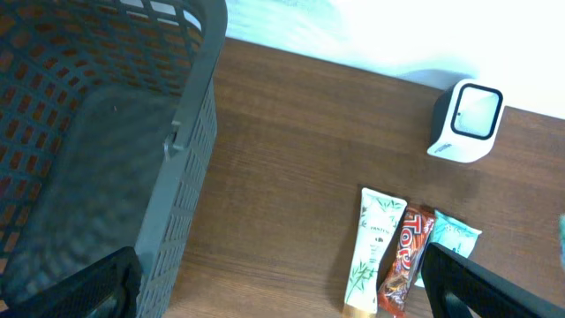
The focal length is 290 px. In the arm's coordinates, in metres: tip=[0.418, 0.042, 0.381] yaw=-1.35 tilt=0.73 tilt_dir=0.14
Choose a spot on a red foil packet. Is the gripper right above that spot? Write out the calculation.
Red foil packet: pixel (418, 221)
Going straight down, the gripper lands at: (265, 244)
Gap right in the picture ≈ 0.253 m
Gap up in the picture ≈ 0.040 m
Picture right, in the arm's axes = (cos(yaw), sin(yaw)) = (cos(-1.35), sin(-1.35)) = (0.219, -0.976)
Picture up, in the arm's axes = (-sin(yaw), cos(yaw)) = (0.976, 0.219)
Move = gap right × picture right + gap up × picture up = 0.253 × (0.219, -0.976) + 0.040 × (0.976, 0.219) = (0.094, -0.238) m
New position = tip + move = (0.418, 0.042) + (0.094, -0.238) = (0.512, -0.196) m
Distance to move = √(0.094² + (-0.238)²) = 0.256 m
Lined up (within 0.02 m)? 0.256 ≥ 0.02, so no
